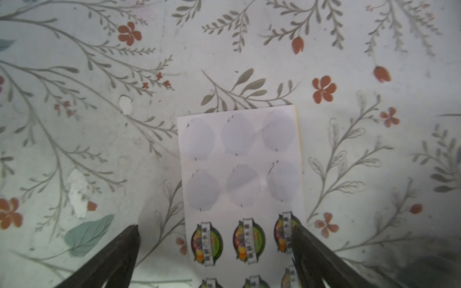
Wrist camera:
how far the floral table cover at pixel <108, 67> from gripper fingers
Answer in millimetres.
115
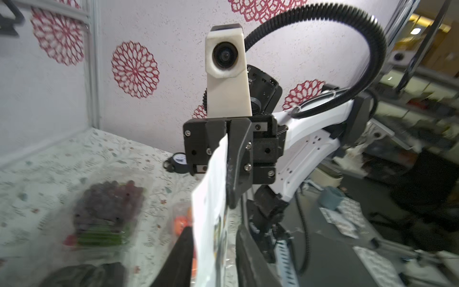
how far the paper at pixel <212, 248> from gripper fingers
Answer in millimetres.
29
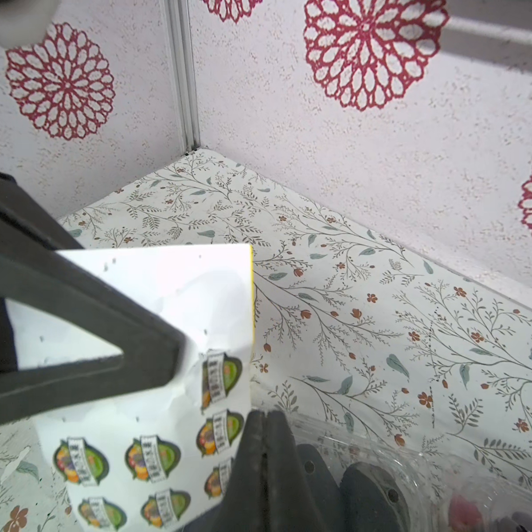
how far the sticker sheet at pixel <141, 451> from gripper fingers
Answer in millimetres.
43
